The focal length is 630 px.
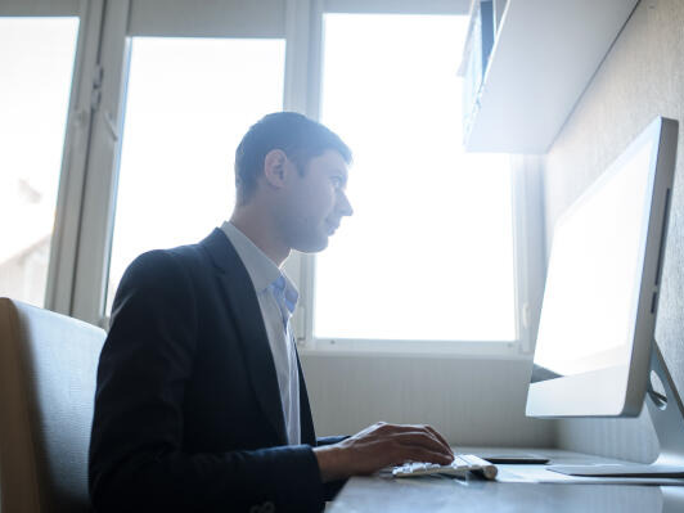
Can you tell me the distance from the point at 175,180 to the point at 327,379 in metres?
0.95

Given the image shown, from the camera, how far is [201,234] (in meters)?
2.33

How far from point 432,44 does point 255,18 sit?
2.28ft

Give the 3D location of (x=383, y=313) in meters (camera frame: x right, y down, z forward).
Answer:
(0.15, 0.20, 2.20)

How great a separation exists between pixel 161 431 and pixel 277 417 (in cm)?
20

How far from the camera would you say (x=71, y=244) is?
2.25 meters

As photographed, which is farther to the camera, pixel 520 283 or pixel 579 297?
pixel 520 283

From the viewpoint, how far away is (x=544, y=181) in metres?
2.21

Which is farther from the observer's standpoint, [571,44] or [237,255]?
[571,44]

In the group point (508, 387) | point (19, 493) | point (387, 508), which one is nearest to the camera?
point (387, 508)

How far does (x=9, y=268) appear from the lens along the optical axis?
2.31 m

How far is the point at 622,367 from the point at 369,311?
4.80 feet

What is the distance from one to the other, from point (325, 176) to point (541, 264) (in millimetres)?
1086

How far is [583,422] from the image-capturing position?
1706 mm

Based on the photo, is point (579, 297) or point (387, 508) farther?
point (579, 297)

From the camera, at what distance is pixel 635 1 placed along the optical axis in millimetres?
1405

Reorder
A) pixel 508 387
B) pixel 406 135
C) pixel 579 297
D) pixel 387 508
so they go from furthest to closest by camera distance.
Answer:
pixel 406 135 → pixel 508 387 → pixel 579 297 → pixel 387 508

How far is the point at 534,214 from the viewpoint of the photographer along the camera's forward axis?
221 cm

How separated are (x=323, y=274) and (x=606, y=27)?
1.18 metres

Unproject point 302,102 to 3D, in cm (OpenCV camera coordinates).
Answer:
(-14, -56, 232)

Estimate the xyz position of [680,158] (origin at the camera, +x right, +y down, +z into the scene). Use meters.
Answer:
(0.61, -0.18, 1.12)

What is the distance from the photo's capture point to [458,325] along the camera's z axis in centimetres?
218

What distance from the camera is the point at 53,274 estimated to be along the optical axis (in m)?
2.23
